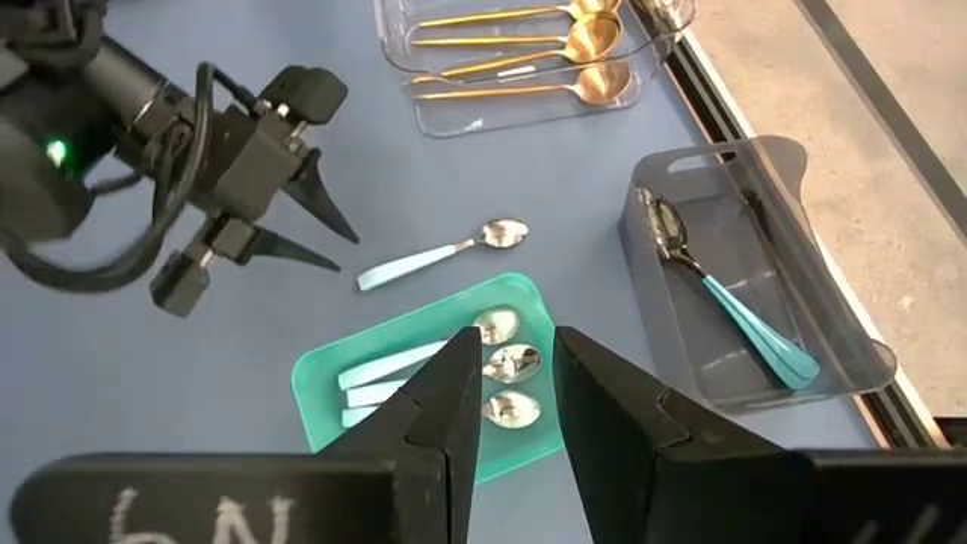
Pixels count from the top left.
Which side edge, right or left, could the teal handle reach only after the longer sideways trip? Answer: Left.
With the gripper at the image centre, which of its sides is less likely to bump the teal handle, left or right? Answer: Left.
